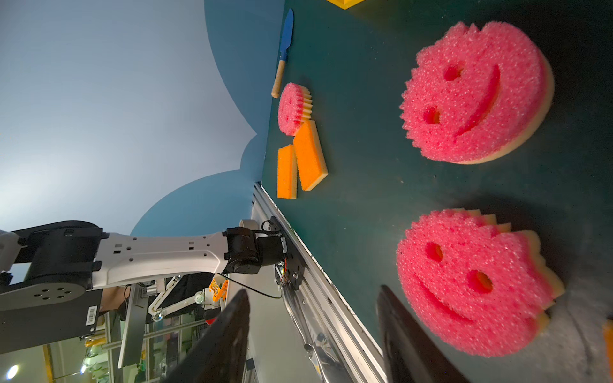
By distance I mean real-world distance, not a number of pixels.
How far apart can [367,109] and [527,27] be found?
0.172 m

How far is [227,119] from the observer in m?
0.690

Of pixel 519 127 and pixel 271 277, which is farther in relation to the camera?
pixel 271 277

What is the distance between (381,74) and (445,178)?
15.9cm

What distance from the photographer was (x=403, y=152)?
0.852 ft

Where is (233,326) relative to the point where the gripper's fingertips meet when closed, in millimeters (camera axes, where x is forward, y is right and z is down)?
(-11, -28, 4)

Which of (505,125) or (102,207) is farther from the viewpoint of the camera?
(102,207)

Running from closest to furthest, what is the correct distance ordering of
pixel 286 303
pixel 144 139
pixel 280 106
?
pixel 286 303
pixel 280 106
pixel 144 139

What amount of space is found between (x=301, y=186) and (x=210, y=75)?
16.96 inches

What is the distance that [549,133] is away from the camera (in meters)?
0.156

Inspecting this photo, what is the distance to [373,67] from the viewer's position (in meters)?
0.307

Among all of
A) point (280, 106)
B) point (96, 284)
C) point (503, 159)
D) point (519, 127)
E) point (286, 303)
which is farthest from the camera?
point (280, 106)

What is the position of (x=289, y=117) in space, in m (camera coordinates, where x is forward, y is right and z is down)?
(0.464, -0.042, -0.116)

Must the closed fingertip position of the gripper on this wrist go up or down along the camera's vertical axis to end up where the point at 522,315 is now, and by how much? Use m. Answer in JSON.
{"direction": "down", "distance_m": 0.034}

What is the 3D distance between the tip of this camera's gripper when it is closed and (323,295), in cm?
34.0

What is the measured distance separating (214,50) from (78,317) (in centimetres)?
92.2

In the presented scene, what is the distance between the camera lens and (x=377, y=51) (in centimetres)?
30.0

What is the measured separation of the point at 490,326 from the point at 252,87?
0.718 metres

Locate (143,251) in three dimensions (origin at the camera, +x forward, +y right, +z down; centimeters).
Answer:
(35.9, -27.6, 12.0)

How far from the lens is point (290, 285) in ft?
1.573

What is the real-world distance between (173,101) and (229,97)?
0.505 feet

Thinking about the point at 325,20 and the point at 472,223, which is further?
the point at 325,20

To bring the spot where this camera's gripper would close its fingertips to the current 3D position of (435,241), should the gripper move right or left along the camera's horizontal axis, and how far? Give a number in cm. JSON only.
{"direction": "right", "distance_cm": 11.0}

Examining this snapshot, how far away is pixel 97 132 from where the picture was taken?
1.821ft

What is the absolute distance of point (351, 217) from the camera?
1.101 ft

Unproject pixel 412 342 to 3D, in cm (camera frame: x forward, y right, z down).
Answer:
(7.1, 3.4, 5.1)

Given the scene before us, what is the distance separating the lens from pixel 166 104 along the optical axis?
60.4 cm
